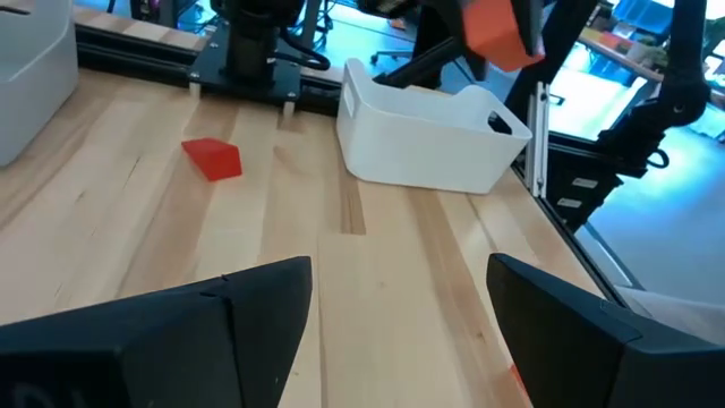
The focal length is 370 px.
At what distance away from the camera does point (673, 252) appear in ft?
7.412

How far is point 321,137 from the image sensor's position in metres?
0.435

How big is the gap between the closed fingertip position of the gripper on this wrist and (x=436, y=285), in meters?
0.203

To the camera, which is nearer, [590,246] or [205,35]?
[205,35]

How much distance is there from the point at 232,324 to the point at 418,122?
0.309 metres

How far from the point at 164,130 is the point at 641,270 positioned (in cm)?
242.9

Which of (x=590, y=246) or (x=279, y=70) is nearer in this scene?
(x=279, y=70)

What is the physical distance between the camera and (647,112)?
56.1cm

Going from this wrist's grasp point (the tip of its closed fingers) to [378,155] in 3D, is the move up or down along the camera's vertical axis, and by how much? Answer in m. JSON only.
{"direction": "up", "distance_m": 0.071}

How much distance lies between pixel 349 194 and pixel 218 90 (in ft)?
0.686

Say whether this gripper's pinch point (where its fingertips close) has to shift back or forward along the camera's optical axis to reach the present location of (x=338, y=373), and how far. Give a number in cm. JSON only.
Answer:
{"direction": "forward", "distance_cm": 11.2}

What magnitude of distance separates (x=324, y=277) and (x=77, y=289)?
15.3 cm

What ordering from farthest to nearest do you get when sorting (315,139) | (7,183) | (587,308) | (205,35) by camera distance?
1. (205,35)
2. (315,139)
3. (7,183)
4. (587,308)

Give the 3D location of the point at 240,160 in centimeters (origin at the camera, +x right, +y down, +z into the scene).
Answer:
(-12.3, -4.6, 35.8)

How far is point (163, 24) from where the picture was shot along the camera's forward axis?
1554 mm

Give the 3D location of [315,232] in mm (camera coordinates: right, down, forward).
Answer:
(-43, 21, 309)

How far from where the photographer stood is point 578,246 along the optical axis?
15.91 inches

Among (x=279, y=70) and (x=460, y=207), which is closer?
(x=460, y=207)

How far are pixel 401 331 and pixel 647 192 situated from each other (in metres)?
3.475

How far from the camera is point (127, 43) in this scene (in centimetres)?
43.7

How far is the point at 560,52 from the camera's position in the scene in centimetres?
47.1

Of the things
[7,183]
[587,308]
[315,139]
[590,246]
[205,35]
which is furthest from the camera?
[590,246]

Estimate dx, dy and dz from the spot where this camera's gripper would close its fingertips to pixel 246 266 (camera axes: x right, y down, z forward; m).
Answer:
(-0.096, 0.023, 0.154)

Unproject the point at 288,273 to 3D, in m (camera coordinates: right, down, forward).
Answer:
(-0.019, 0.016, 0.089)

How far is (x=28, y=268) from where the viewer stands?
0.715ft

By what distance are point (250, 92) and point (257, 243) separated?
0.728ft

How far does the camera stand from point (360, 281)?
0.282m
